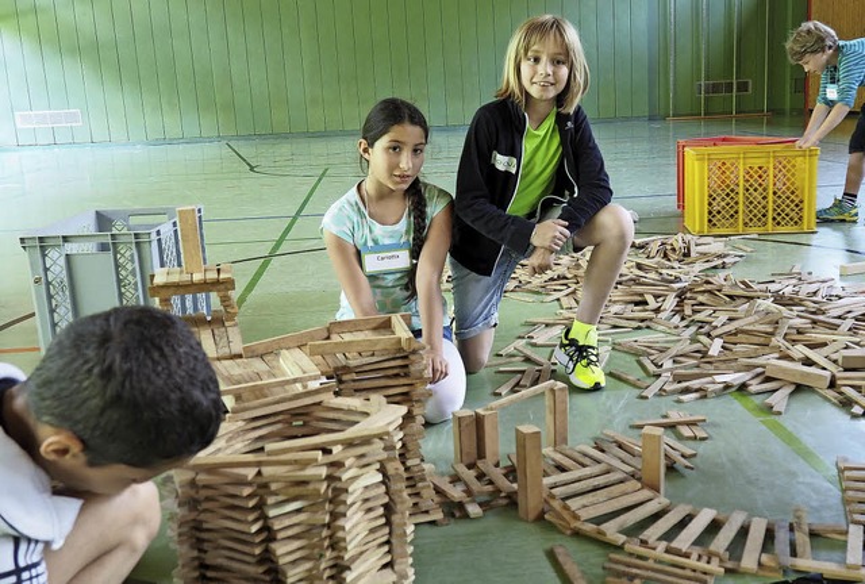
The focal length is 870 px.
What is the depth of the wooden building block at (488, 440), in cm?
285.9
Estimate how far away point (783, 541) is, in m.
2.30
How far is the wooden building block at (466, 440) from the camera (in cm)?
286.9
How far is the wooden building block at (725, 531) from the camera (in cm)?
234.4
